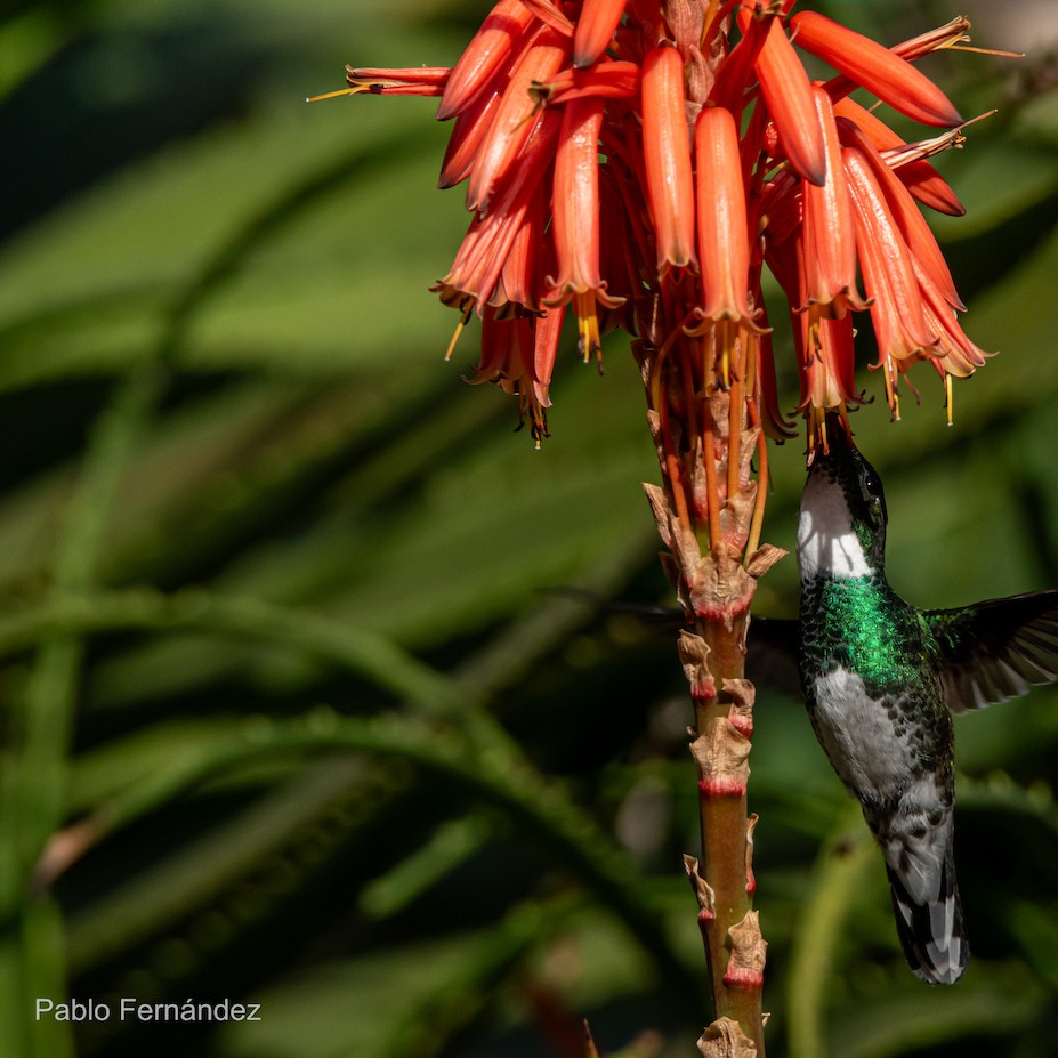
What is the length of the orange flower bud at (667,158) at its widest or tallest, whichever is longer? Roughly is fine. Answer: 30 millimetres
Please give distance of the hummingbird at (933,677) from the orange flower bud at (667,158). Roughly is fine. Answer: 163 millimetres
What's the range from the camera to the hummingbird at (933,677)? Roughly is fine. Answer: 450 millimetres
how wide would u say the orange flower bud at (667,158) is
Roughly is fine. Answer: 6 millimetres
